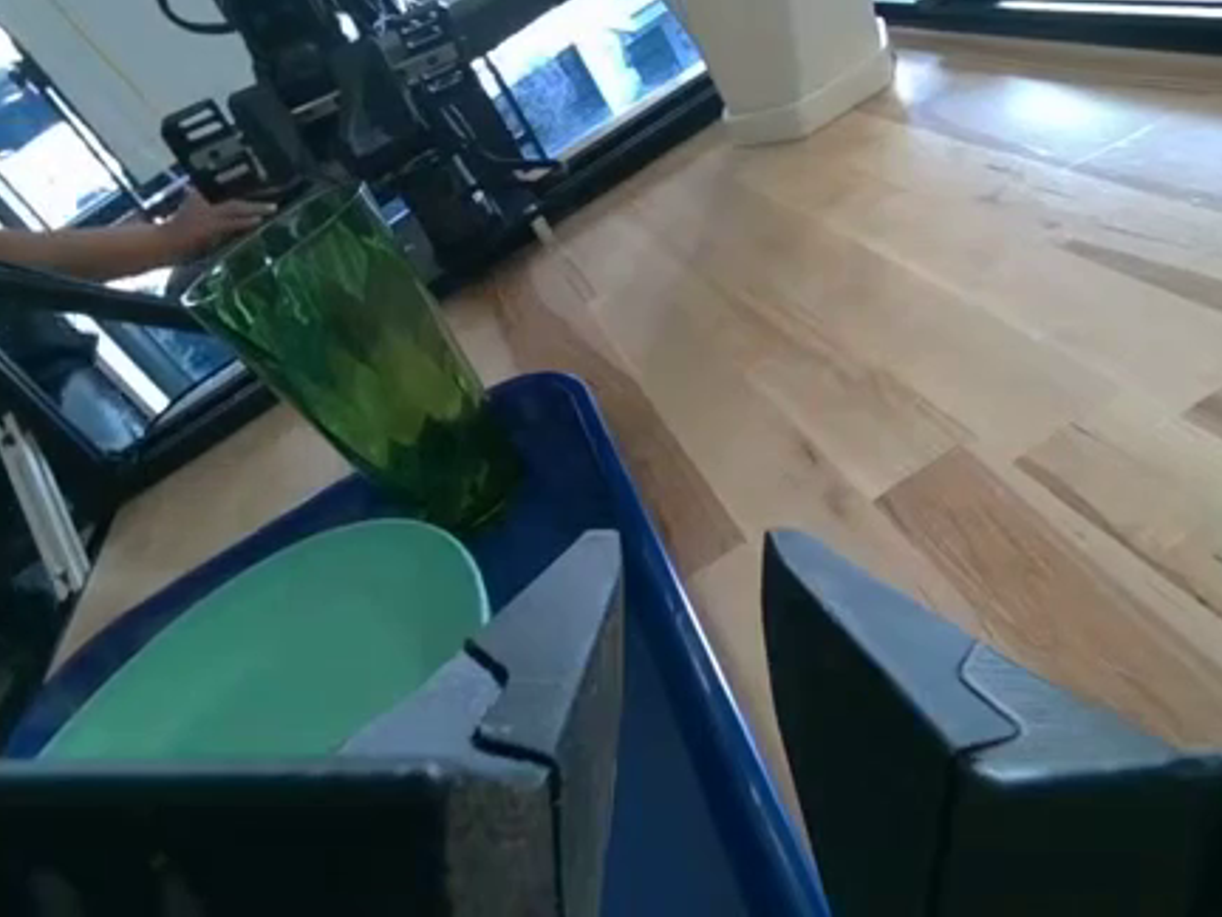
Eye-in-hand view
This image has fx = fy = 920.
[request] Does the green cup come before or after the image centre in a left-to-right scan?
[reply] before
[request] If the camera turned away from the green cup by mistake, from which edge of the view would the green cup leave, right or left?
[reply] left
